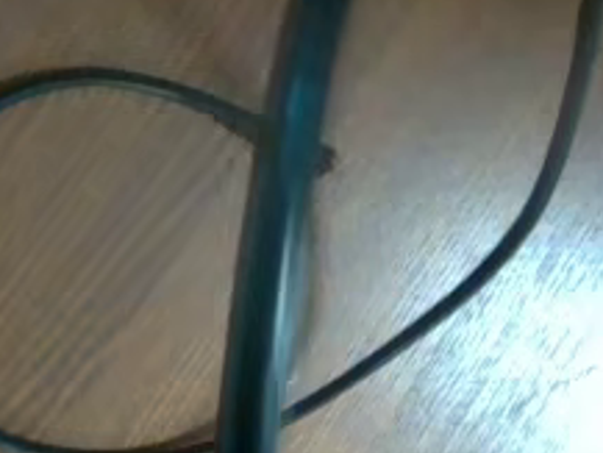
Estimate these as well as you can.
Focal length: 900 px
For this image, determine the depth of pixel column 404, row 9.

about 32.9 cm

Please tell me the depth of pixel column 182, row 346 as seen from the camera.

about 30.9 cm

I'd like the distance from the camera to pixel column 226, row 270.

about 31.3 cm

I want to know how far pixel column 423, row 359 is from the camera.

about 34.0 cm

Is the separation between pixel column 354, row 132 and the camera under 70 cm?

yep

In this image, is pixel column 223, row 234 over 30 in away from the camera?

nope

